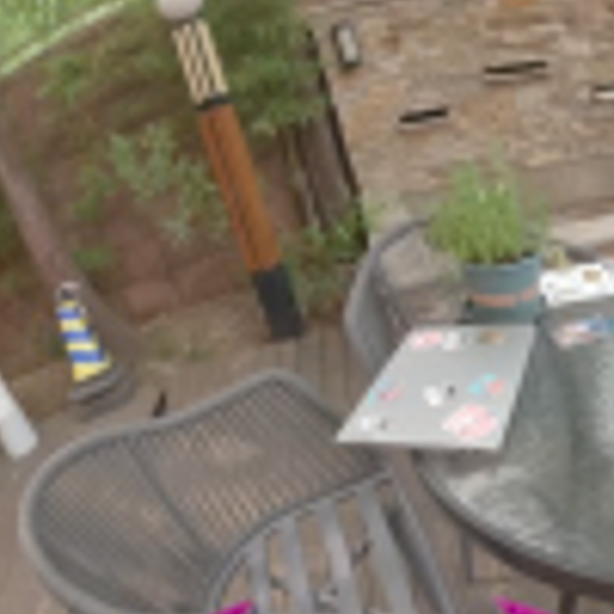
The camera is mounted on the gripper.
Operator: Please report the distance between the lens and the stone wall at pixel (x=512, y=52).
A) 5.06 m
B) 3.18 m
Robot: B)
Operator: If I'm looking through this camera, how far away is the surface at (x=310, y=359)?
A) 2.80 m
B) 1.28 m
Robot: A)
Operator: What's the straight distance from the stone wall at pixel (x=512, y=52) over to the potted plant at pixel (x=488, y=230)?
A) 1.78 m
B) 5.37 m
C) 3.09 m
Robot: C)
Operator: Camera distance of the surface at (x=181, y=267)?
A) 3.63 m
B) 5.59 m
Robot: A)
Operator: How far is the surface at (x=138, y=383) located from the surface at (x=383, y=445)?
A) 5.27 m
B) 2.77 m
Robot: B)
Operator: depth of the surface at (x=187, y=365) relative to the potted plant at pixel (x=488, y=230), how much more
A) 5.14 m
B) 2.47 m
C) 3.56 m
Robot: B)
